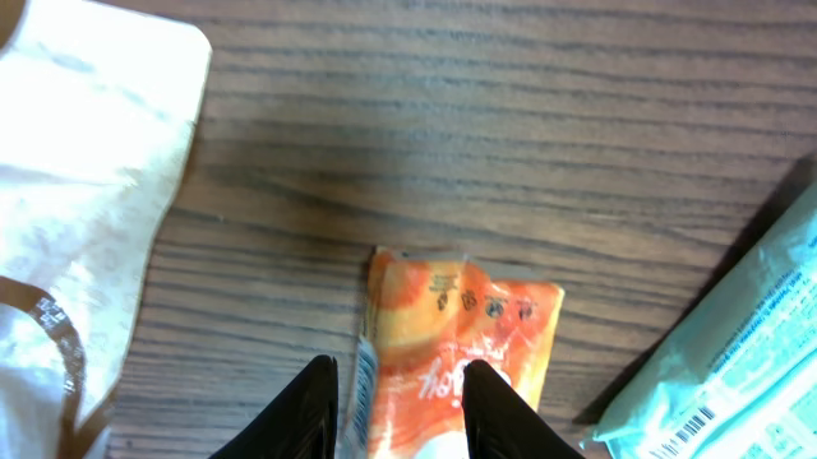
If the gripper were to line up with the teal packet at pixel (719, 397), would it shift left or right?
Right
